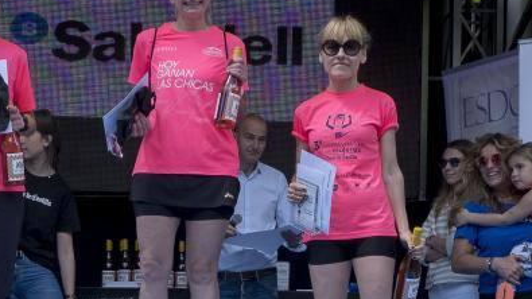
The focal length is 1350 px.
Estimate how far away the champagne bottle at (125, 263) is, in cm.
706.6
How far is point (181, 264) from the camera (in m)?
7.320
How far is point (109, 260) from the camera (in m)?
7.039
